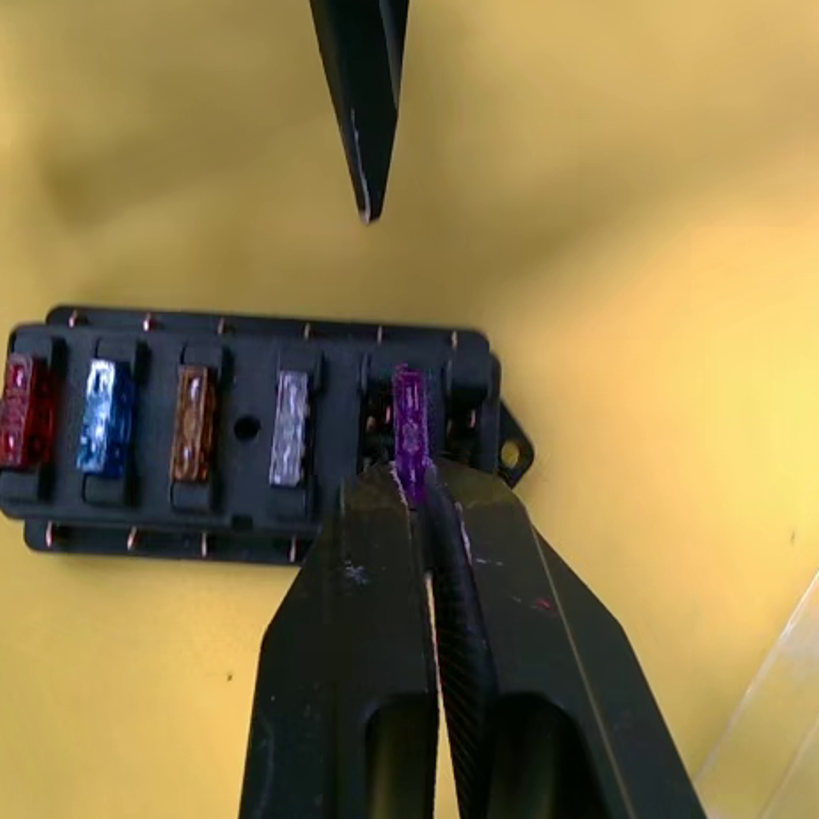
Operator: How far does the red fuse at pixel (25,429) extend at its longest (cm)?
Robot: 2.1 cm
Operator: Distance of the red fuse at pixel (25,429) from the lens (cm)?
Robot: 12.6 cm
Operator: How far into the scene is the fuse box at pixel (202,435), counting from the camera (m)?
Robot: 0.127 m
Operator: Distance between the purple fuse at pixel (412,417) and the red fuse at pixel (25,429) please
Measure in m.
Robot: 0.070 m
